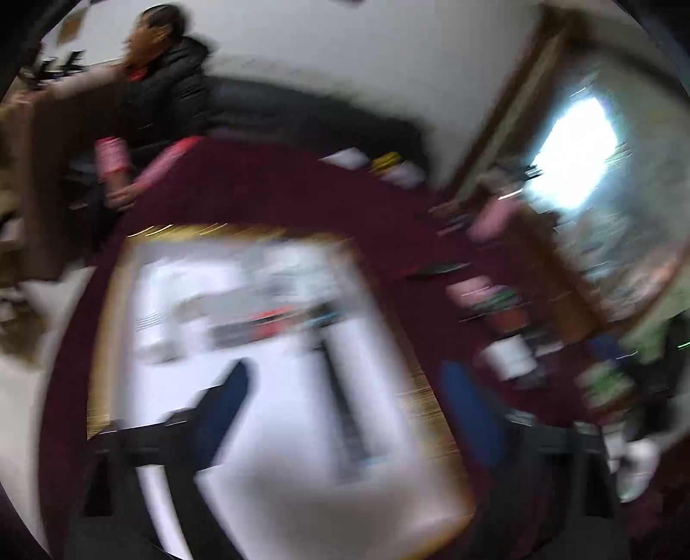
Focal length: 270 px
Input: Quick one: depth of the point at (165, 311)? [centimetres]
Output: 20.6 cm
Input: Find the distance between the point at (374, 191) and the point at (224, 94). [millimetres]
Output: 1084 mm
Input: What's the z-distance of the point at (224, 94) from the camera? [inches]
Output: 38.1 in
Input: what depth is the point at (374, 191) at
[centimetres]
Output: 61.5 cm
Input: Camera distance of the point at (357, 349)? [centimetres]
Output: 26.8 cm
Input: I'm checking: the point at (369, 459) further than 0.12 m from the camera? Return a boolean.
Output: true
